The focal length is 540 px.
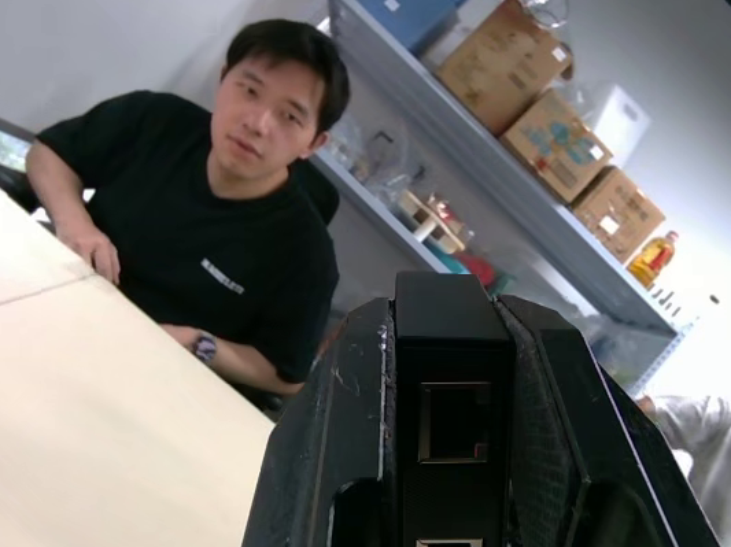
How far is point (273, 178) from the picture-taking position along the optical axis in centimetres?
94.8

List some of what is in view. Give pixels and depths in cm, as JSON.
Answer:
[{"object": "box", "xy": [451, 357], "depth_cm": 8.0}]

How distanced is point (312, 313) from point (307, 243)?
0.13m

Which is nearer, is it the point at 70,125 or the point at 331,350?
the point at 331,350

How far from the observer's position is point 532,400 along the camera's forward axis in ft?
0.23

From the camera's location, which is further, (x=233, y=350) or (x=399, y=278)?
(x=233, y=350)

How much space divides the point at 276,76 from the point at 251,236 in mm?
272

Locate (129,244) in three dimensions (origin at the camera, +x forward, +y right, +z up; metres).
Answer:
(0.939, -0.400, 0.049)

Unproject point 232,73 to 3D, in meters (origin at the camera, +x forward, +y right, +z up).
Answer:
(0.860, -0.208, 0.315)

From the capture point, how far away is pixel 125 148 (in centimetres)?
96.4

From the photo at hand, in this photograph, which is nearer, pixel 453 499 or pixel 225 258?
pixel 453 499

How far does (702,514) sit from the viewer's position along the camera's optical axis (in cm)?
5.5

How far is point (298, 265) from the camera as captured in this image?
3.231 ft

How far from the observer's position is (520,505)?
0.08 m

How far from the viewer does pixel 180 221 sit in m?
0.94

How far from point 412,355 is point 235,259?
89.9 centimetres

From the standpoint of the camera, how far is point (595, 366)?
69mm

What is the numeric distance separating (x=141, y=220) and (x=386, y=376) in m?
0.95
